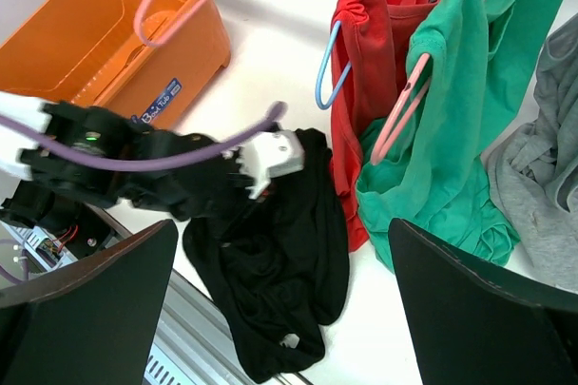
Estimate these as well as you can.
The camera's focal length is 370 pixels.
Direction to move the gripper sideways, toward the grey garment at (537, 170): right.
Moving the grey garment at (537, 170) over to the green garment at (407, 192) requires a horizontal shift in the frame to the left.
